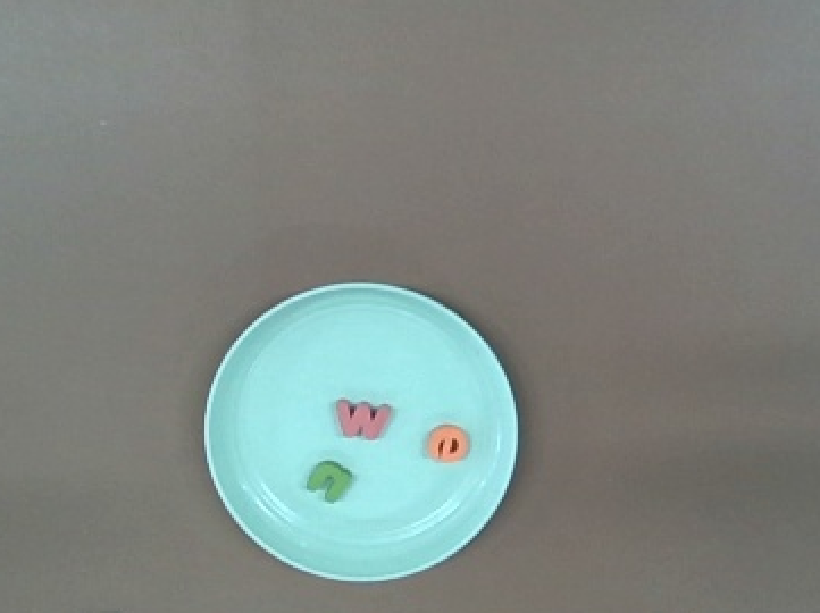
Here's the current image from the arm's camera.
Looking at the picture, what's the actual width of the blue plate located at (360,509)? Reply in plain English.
It's about 7.8 inches across.
